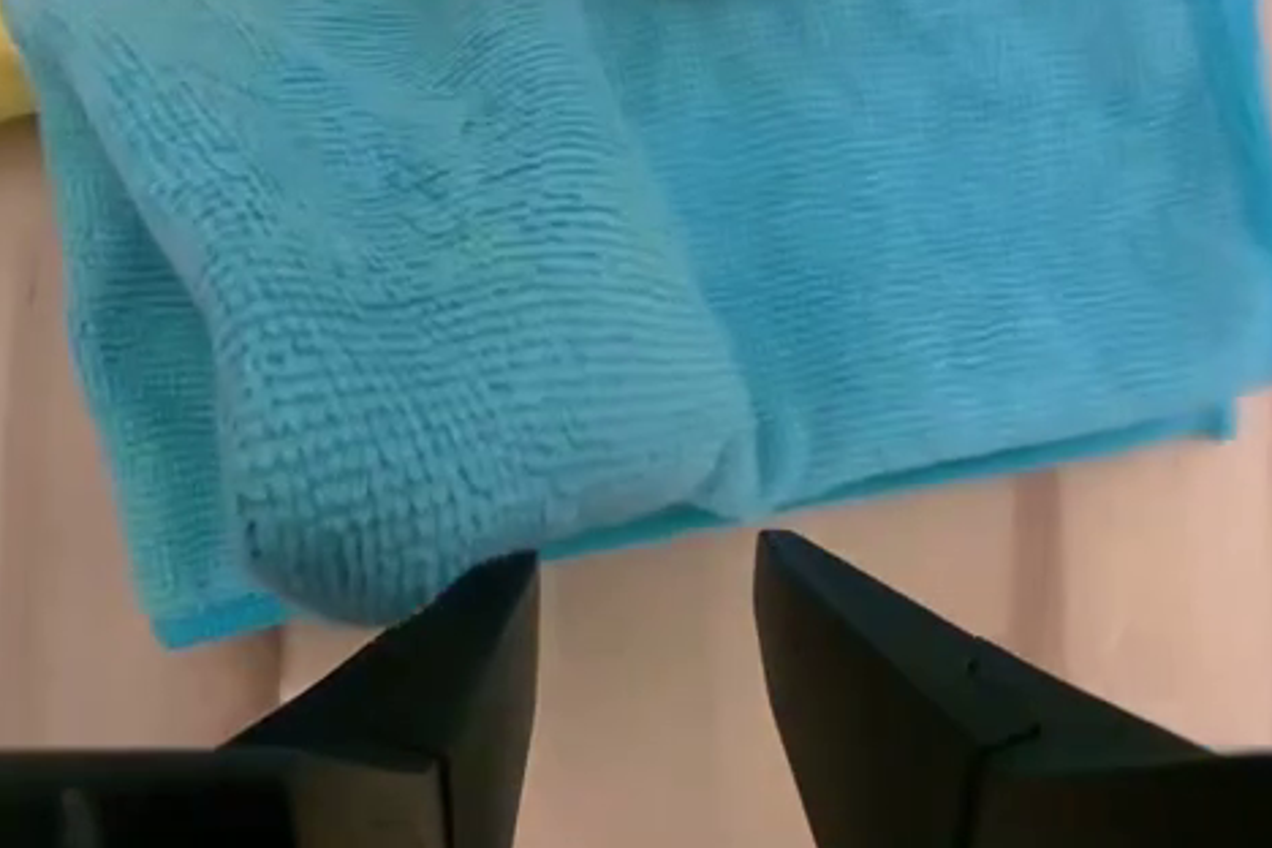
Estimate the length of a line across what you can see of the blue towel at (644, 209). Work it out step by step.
Physical span ≈ 19.9 cm
Edges: (72, 328), (1262, 82)
Span in pixels = sqrt((1262 - 72)^2 + (328 - 82)^2) = 1215 px
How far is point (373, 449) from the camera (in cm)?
10.3
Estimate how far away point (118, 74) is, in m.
0.114
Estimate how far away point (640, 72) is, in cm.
15.1
